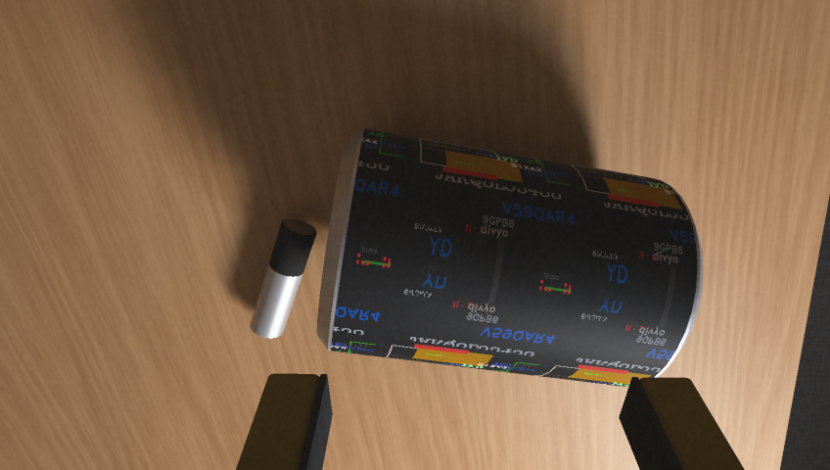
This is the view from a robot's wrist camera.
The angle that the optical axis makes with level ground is 67°.
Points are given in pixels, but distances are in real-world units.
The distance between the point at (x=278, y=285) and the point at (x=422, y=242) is 8.8 centimetres.
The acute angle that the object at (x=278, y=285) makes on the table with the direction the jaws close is 69°.
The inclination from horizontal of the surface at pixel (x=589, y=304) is 9°.
